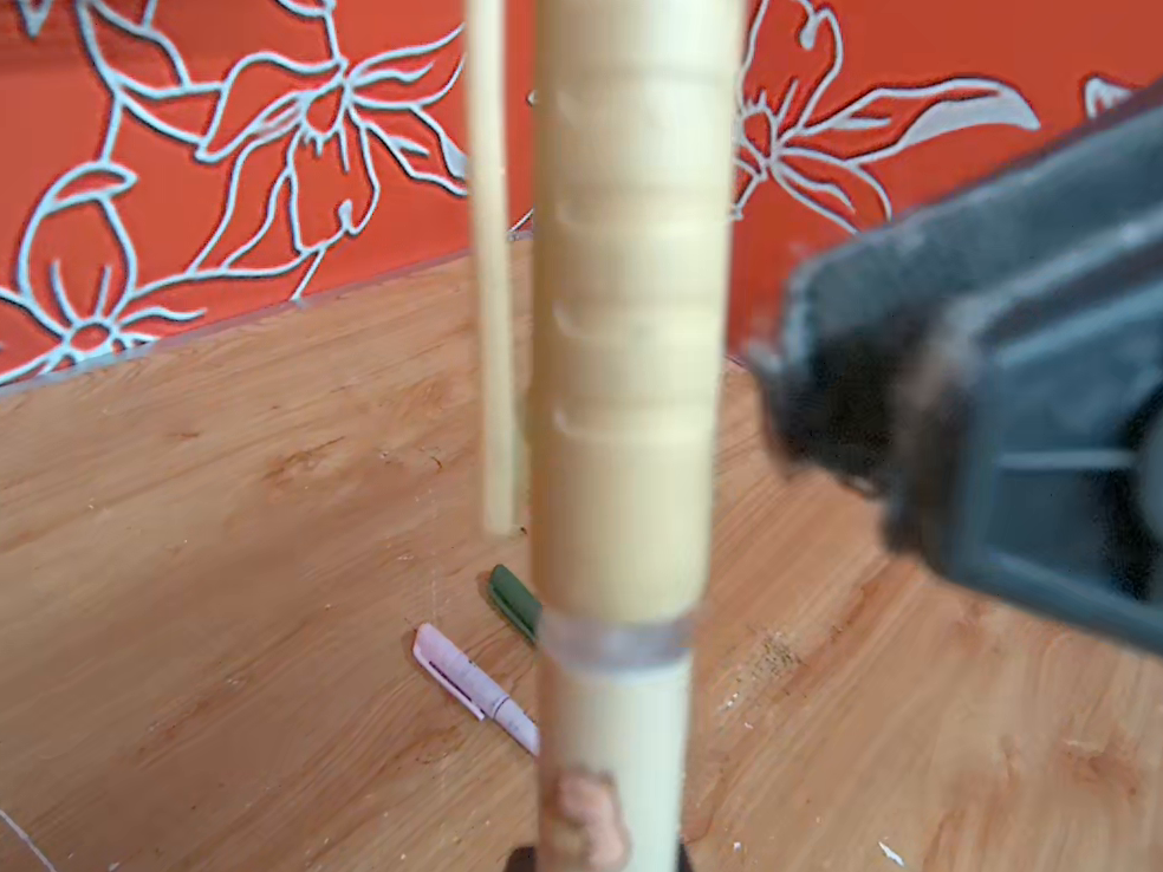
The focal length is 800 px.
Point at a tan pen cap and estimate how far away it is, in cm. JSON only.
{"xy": [630, 241], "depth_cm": 4.8}
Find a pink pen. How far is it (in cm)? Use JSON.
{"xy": [470, 684], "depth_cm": 38.6}
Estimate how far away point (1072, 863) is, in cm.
38.1
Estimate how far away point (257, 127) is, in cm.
57.2
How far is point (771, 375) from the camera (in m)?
0.067
